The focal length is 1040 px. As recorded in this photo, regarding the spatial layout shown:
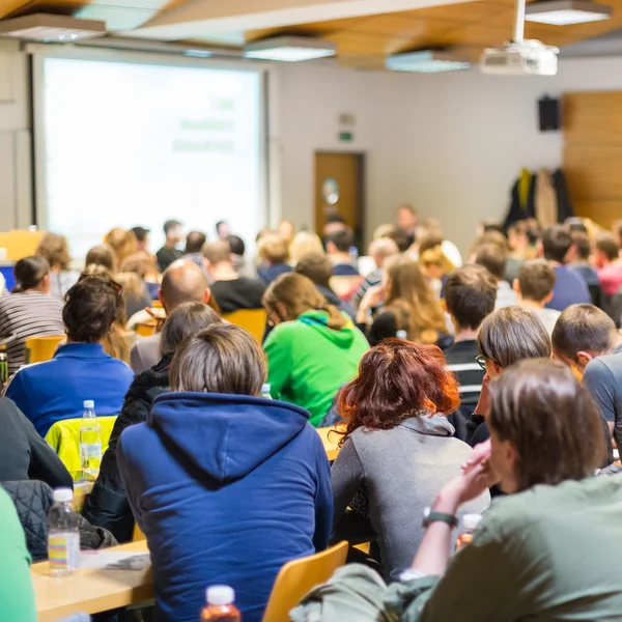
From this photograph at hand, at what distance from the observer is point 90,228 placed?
11.2 meters

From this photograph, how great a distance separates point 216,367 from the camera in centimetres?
260

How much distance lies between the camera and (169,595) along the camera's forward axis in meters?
2.41

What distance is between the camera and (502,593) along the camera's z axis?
5.59ft

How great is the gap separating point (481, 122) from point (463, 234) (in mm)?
1525

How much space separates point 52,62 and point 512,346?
8.49 meters

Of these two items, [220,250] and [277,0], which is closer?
[220,250]

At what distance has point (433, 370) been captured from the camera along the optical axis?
9.75 ft

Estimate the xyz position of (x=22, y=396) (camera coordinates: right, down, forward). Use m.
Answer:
(-1.13, 0.34, 4.07)

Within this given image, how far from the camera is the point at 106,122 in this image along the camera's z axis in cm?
1118

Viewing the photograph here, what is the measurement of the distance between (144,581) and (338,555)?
506 mm

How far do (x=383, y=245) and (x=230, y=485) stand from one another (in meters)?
6.04

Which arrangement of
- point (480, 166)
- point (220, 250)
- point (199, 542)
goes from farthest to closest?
point (480, 166) > point (220, 250) > point (199, 542)

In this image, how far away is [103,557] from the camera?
2730mm

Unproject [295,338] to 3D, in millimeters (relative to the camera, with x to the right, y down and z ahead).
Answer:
(-69, 125, 4727)

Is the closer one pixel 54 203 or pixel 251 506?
pixel 251 506

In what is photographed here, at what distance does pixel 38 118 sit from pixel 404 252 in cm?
397

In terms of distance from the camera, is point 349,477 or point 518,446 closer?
point 518,446

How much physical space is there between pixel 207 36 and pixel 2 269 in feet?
12.7

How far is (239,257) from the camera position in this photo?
9.91 meters

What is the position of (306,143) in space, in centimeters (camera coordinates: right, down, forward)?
(-6, -219, 1355)

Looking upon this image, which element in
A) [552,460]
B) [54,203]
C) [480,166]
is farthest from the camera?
[480,166]

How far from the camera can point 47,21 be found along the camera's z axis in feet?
28.1
